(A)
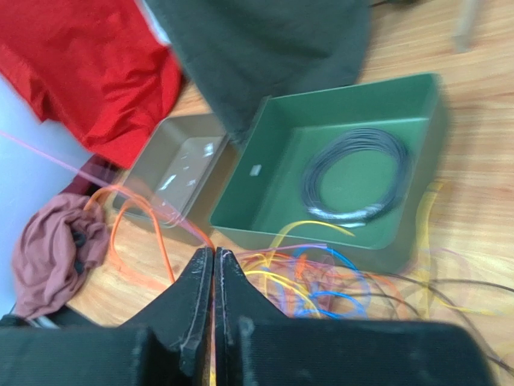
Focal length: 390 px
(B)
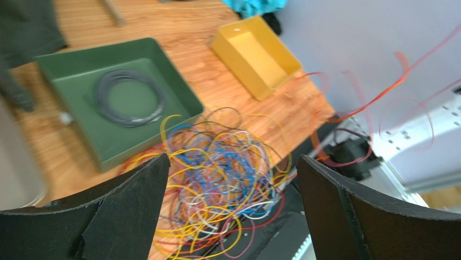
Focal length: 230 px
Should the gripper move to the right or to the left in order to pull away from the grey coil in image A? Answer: Left
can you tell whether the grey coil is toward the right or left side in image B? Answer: Left
